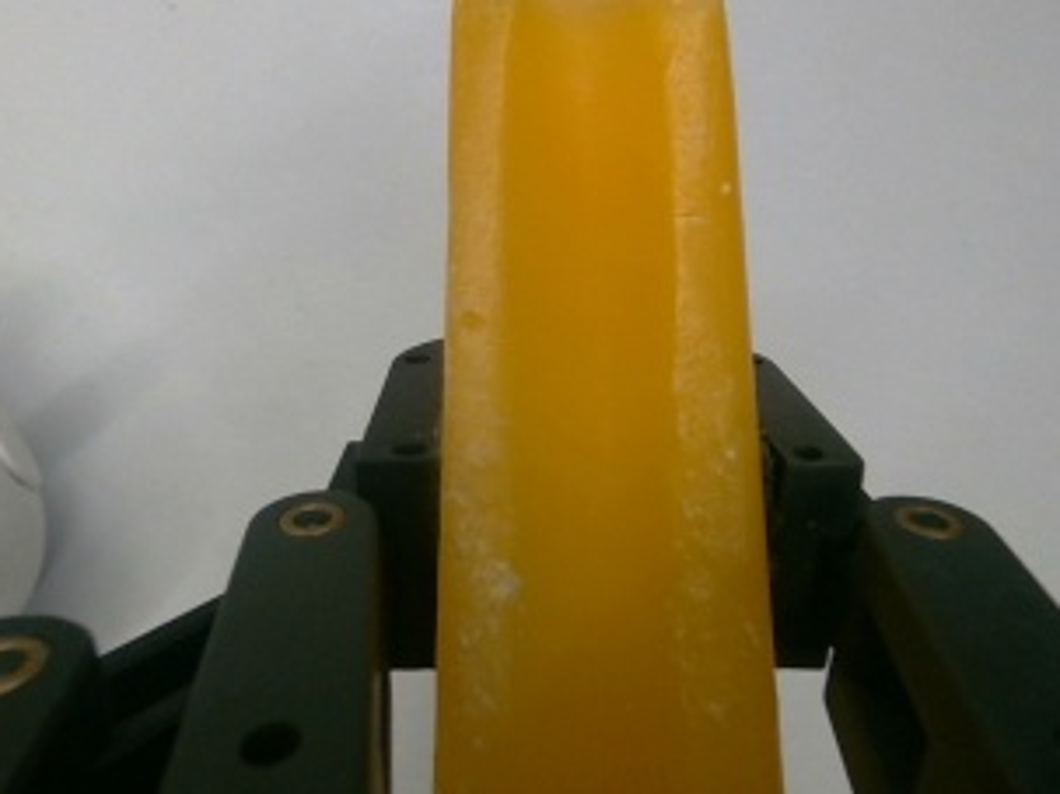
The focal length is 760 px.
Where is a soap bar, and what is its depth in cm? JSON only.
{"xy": [606, 736], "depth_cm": 6.9}
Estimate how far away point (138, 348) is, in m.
0.23
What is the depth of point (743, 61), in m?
0.26
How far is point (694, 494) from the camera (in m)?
0.07
